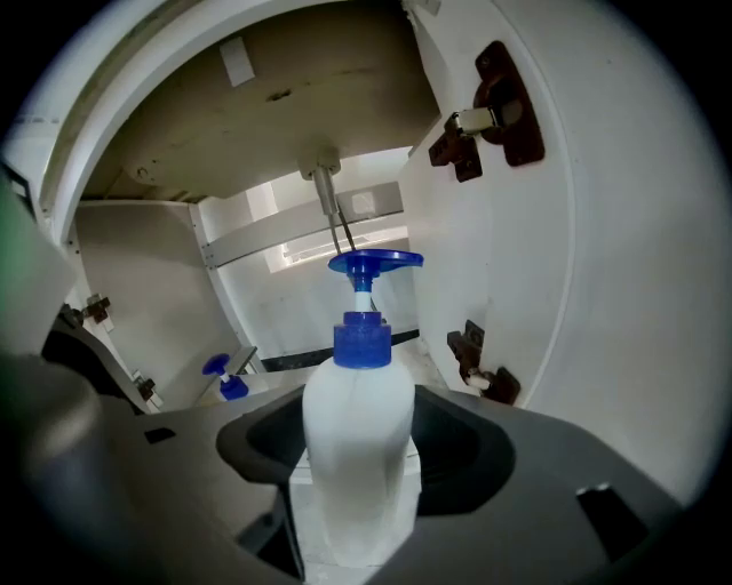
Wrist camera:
Between the brown door hinge @ (478,377) and the blue nozzle @ (365,342), which is further from where the shot was taken? Answer: the brown door hinge
Between the point at (495,187) and the point at (469,223), which is further from where the shot was taken? Answer: the point at (469,223)
Between the point at (302,230) and the point at (335,374), which is further from where the shot was taken? Answer: the point at (302,230)
Between the point at (493,330) and the point at (499,214), which is further from where the shot was taken? Answer: the point at (493,330)
What is the direct line distance between the brown door hinge @ (478,377) and the blue nozzle @ (365,342), in inches? Roughly is fine. Answer: approx. 4 inches
How far is the point at (469,223) to the point at (335,374), in inches? Roughly is fine. Answer: approx. 5 inches
In this image, is the point at (509,219) over 2 inches away from the camera? Write 1 for yes and 0 for no. Answer: 1
Between the point at (499,214) and the point at (302,230), what's the distance, in inches? Roughly is fine. Answer: approx. 19 inches
